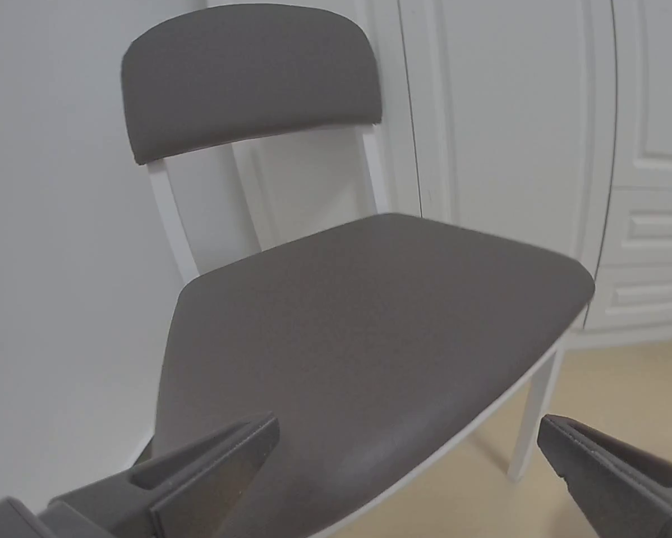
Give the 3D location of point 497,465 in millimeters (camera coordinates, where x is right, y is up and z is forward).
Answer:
(288, -380, 425)

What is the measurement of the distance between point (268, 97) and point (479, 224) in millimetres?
445

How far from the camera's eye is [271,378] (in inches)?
7.43

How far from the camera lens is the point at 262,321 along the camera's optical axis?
0.846 feet

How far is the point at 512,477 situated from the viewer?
0.387m

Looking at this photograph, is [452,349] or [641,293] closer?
[452,349]

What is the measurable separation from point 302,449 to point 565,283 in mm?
242

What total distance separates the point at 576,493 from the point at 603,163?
24.45 inches

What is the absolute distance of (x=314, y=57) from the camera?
0.393 metres

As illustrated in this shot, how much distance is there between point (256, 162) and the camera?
0.627 metres

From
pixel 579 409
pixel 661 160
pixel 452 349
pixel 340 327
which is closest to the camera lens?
pixel 452 349

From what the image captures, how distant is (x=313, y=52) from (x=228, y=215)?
554 mm

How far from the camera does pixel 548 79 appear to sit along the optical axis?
37.0 cm

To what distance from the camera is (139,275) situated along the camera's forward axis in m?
0.636

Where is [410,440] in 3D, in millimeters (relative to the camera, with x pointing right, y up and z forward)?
(34, -87, 130)

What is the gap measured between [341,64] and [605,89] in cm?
47.9

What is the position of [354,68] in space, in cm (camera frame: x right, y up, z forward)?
(1.6, 32.4, 42.1)

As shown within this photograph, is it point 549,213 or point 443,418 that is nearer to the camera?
point 443,418

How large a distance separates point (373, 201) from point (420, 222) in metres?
0.133

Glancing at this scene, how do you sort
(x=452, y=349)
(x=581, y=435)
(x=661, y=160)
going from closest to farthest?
(x=581, y=435) < (x=452, y=349) < (x=661, y=160)

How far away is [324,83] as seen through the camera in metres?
0.409

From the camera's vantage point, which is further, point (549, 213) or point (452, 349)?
point (549, 213)

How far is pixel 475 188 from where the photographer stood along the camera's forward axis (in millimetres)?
509
